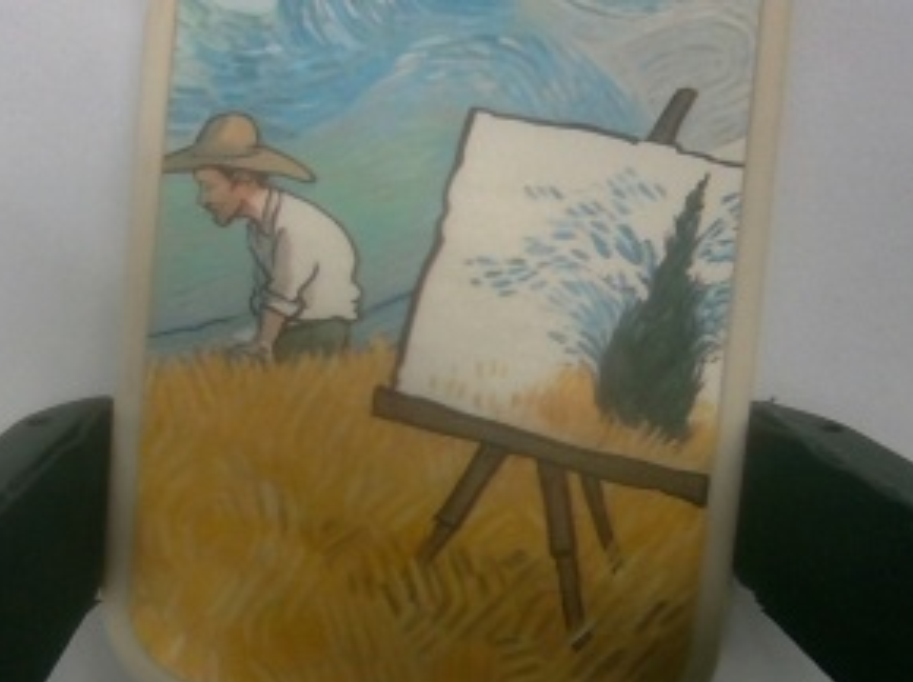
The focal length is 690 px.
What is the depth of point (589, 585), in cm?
8.6
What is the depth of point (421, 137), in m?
0.075
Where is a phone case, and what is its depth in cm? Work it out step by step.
Pixel: (453, 197)
Endpoints: (126, 332), (750, 380)
Apparent size = √((750 - 126)² + (380 - 332)²) = 626 px
True size ≈ 7.1 cm
Distance = focal length × true size / apparent size = 690 × 7.1 / 626 = 7.8 cm
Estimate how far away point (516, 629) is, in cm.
8.7
